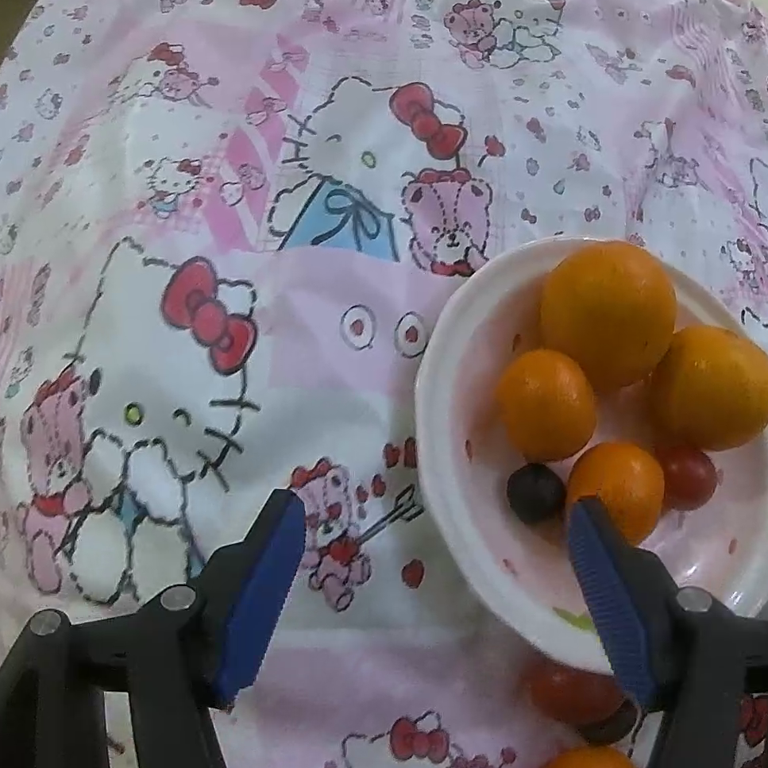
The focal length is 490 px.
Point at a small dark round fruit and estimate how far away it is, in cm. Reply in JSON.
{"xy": [534, 489], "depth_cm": 18.0}
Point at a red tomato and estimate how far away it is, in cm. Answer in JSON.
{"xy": [570, 696], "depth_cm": 14.8}
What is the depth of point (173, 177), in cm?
17.9
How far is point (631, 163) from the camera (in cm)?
25.3
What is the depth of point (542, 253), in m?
0.213
